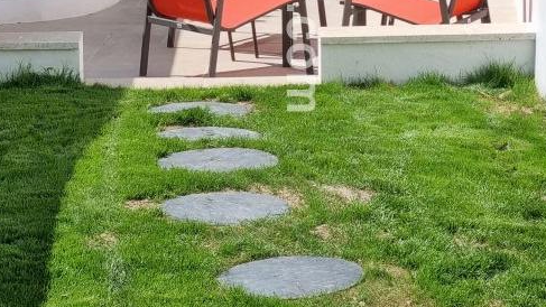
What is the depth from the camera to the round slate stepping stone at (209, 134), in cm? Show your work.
Opposite edges: (159, 134), (258, 134)
Physical size across the view ≈ 36.6 cm
Size in the image = 258 - 159 = 99 px
Focal length ≈ 1600 px
Distance from the camera = focal length · physical size / size in the image = 1600 · 36.6 / 99 = 591.5 cm
